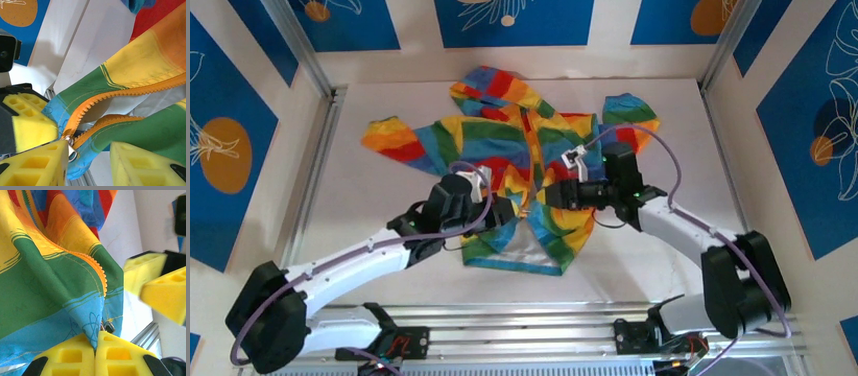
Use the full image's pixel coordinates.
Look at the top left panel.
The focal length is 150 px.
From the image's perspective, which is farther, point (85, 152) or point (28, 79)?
point (28, 79)

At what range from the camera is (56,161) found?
0.215 feet

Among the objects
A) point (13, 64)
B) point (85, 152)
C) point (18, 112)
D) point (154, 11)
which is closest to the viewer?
point (85, 152)

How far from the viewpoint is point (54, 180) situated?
0.061 m

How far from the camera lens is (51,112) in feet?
0.455

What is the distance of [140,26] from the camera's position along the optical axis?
0.308 meters

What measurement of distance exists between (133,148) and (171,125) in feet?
0.085

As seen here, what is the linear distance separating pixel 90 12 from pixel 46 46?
0.249m

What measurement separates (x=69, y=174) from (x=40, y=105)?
76mm

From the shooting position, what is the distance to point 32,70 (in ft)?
2.297

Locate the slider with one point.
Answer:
(71, 153)

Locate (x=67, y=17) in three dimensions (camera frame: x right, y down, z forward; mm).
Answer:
(-113, -332, 667)

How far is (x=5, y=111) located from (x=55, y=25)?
2.033ft

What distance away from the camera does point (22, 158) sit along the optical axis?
0.220ft

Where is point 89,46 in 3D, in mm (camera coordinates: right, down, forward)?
(-12, -152, 500)

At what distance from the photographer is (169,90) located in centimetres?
23.3

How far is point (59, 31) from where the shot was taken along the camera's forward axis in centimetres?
67.9
